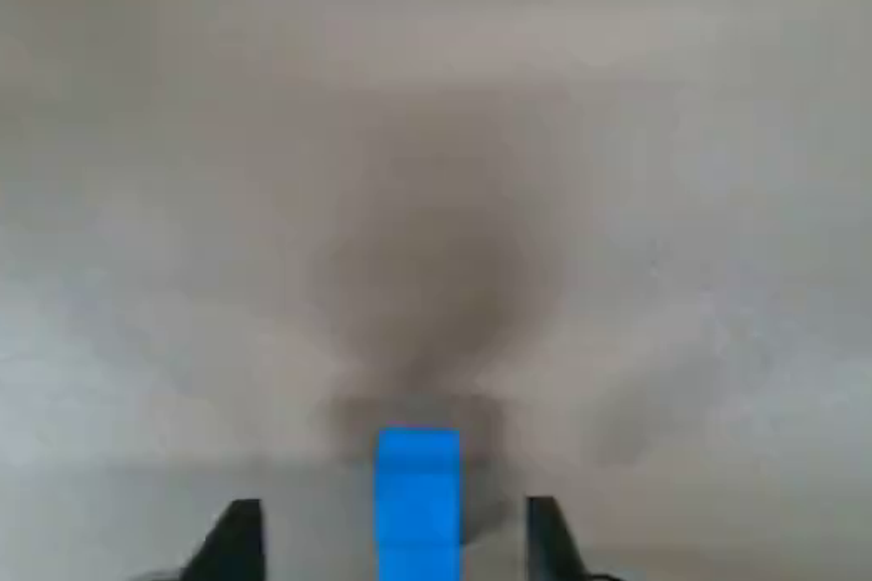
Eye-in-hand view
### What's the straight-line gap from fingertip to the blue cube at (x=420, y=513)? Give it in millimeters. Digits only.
20

